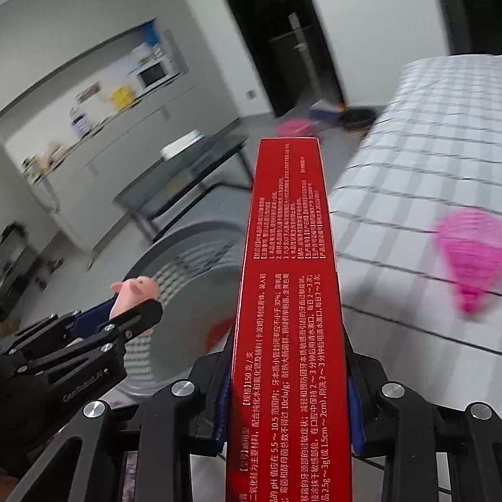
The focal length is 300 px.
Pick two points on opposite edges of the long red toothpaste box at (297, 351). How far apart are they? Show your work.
Actual size ≈ 3.5 cm
Opposite edges: (234, 351), (343, 351)
Size in the image = 343 - 234 = 109 px
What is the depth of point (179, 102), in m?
2.310
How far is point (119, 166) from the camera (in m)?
2.061
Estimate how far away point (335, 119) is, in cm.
202.9
